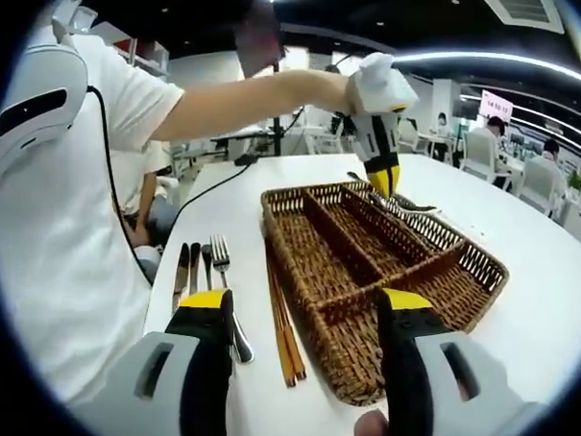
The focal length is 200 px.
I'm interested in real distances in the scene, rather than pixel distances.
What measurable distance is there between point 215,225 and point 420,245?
34.2cm

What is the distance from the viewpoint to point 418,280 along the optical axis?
0.667 ft

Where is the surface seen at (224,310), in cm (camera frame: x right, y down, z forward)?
(-3.2, 4.5, 8.8)

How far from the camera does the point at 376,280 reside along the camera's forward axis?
193mm

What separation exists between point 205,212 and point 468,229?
1.919 feet

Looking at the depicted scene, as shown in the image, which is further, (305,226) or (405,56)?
(405,56)

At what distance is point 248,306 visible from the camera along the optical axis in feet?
0.69

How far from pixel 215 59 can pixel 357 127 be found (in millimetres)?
4333

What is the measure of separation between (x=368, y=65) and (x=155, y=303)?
37.1 cm

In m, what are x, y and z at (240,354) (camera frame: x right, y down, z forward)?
(-0.048, 0.129, 0.155)

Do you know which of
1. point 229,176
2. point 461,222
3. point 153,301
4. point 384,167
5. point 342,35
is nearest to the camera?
point 153,301

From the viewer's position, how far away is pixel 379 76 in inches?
6.55

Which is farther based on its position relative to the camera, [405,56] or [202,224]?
[405,56]

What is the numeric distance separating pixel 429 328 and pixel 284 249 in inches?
6.93

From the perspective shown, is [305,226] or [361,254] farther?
[305,226]

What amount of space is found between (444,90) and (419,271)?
576.7 cm

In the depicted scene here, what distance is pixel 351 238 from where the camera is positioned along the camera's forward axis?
24.3 centimetres

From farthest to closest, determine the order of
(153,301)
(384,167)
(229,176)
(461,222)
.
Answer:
(229,176), (461,222), (384,167), (153,301)

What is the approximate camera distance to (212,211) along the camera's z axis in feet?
1.36

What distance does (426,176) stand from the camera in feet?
2.16

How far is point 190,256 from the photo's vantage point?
0.924 feet

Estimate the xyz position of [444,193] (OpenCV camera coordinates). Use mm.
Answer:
(482, -71, 503)

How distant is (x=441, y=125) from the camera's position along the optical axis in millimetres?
2921
